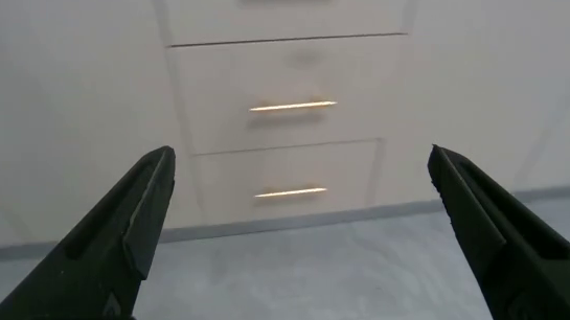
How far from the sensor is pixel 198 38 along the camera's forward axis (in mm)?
572

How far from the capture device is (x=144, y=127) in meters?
0.663

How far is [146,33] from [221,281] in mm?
543

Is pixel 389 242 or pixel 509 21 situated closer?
pixel 509 21

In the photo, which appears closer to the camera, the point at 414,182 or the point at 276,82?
the point at 276,82

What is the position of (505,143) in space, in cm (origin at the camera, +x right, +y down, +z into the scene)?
(57.2, -4.2, 89.3)

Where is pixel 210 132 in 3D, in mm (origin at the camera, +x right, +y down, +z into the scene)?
(-152, -57, 696)

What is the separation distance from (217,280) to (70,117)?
459 millimetres

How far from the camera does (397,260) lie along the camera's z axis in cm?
85.3

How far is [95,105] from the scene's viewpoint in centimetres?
61.6

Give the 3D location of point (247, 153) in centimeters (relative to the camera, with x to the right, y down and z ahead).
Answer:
(-8.3, -1.5, 74.6)

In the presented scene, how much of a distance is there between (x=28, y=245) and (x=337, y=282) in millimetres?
762

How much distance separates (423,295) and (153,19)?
0.795 meters

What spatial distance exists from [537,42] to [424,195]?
1.480 feet

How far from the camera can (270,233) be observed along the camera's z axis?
89.3 cm

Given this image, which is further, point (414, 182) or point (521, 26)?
point (414, 182)

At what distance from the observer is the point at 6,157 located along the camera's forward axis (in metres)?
0.651

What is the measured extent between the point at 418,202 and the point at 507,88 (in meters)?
0.373

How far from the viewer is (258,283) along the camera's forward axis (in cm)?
78.5

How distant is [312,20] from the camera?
0.589 m

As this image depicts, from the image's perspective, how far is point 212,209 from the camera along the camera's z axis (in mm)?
847
